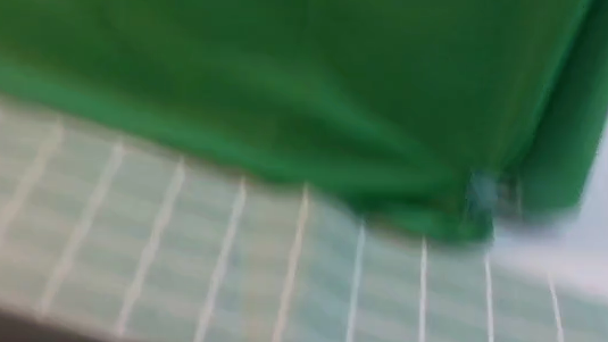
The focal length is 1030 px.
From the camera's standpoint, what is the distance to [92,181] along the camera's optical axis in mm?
731

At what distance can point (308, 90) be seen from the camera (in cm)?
74.1

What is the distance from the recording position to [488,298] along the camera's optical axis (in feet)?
2.463

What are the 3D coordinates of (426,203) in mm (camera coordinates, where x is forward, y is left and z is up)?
(788, -93, -25)

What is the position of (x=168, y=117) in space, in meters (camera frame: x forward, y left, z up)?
(0.776, 0.102, 0.041)

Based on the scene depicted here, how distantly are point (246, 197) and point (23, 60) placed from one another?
197mm

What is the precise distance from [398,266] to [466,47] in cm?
16.6

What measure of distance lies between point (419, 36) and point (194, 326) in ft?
0.816

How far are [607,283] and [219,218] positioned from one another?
306 millimetres

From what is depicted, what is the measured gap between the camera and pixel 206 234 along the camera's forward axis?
718mm

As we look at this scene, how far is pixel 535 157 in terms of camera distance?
2.566 feet

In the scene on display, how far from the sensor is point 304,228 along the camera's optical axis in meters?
0.747

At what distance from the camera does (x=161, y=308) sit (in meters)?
0.646

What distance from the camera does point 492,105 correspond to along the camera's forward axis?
73.0 cm

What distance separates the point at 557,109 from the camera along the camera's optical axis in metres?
0.753

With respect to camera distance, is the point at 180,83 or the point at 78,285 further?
the point at 180,83

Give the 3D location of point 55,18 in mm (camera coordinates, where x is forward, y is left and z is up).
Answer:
(743, 181, 111)

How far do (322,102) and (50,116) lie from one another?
209 mm

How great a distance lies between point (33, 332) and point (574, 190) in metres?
0.432
